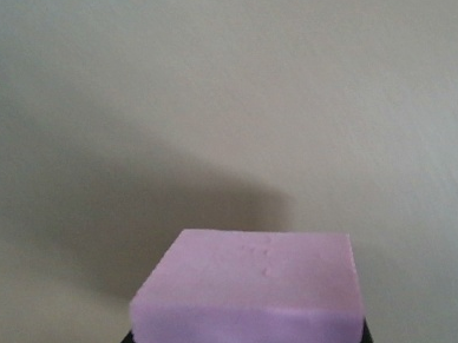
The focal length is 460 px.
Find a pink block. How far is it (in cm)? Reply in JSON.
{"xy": [249, 317], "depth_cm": 11.8}
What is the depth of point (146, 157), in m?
0.206
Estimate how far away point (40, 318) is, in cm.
21.7
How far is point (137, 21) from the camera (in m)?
0.194
